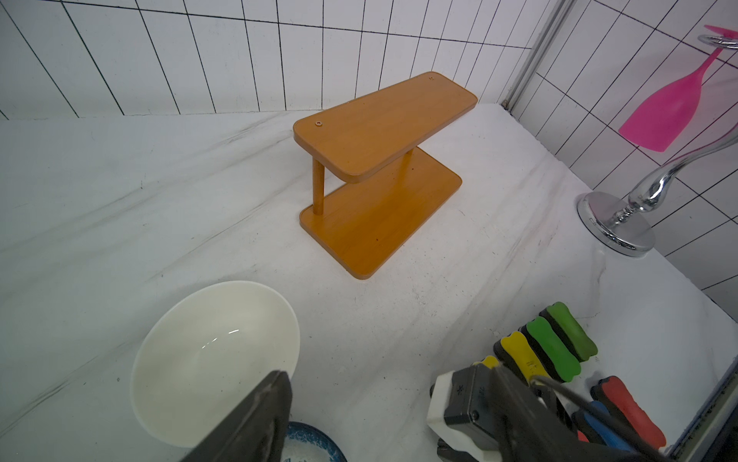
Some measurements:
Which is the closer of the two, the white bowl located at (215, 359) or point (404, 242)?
white bowl located at (215, 359)
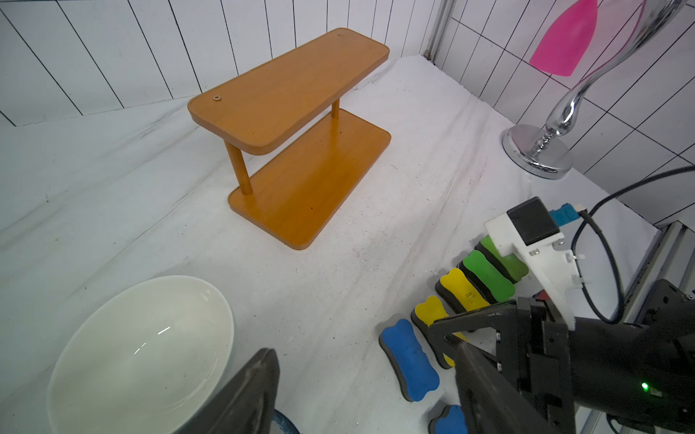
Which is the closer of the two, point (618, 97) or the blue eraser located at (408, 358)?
blue eraser located at (408, 358)
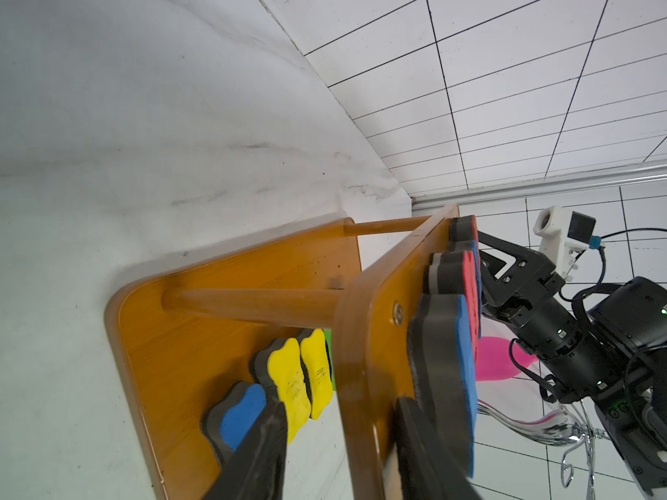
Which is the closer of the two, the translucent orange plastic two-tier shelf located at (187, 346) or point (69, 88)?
point (69, 88)
